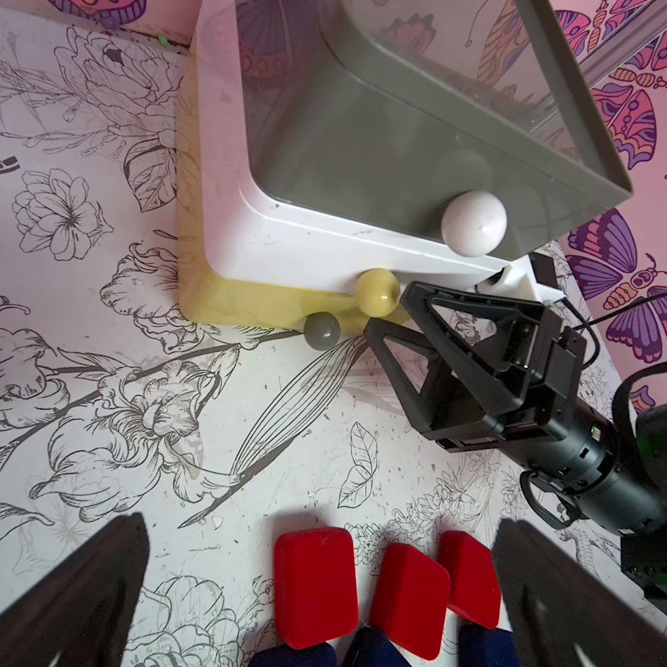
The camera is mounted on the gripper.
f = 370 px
Does the width of the white knob at pixel 476,214 exceed 0.05 metres? Return a boolean. False
How far is the white knob at pixel 476,214 from me, looking through this camera in m? Tell me briefly. 0.172 metres from the camera.
